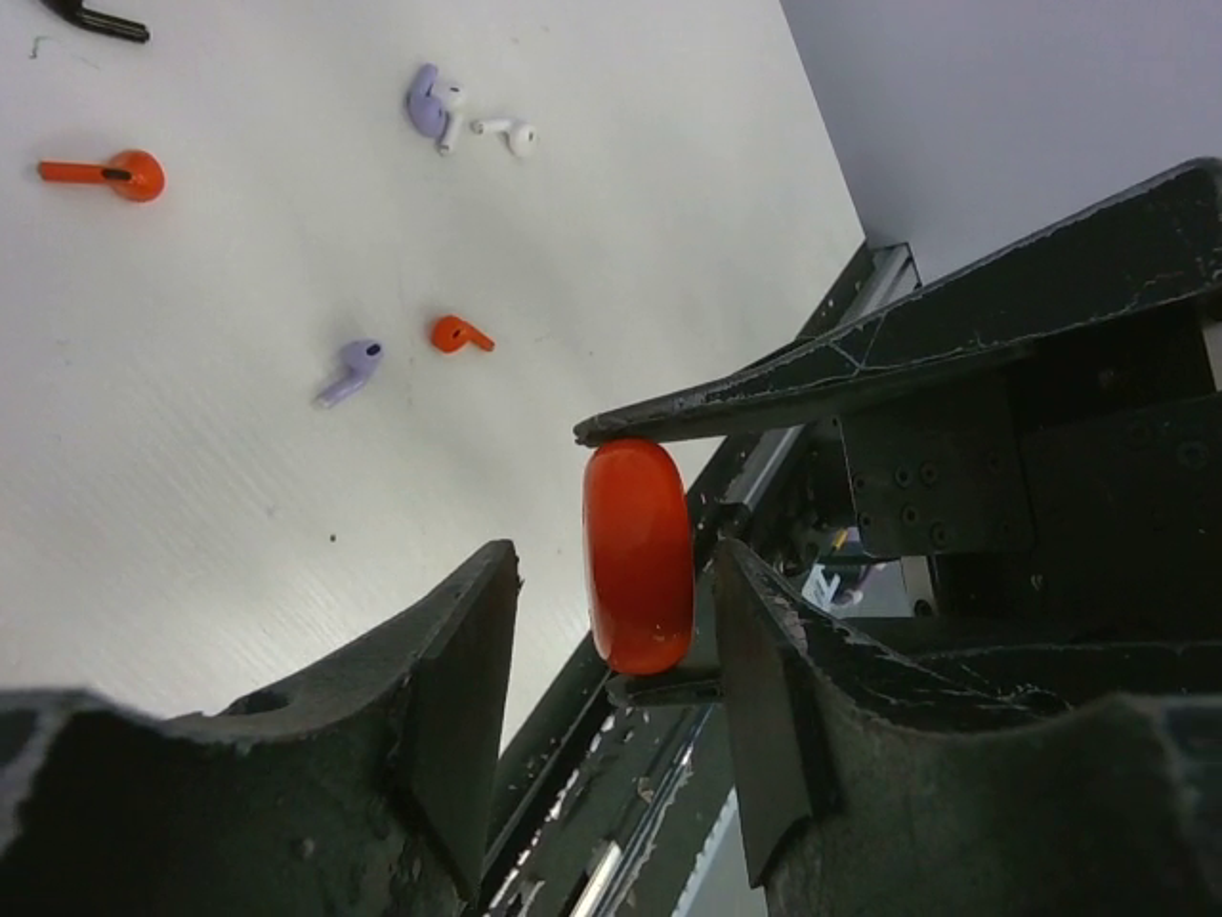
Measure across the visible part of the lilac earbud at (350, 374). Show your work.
Real size: about 2.6 cm
Edges: (337, 402), (367, 341)
Size in pixels = sqrt((367 - 337)^2 + (402 - 341)^2) = 68 px
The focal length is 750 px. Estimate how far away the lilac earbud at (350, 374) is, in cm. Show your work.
Distance = focal length * real size / size in pixels = 750 * 2.6 / 68 = 28.7 cm
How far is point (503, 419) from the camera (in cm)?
34.7
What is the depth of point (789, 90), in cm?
57.1
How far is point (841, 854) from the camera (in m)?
0.066
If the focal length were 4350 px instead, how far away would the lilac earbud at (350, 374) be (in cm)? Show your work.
Distance = focal length * real size / size in pixels = 4350 * 2.6 / 68 = 166.3 cm
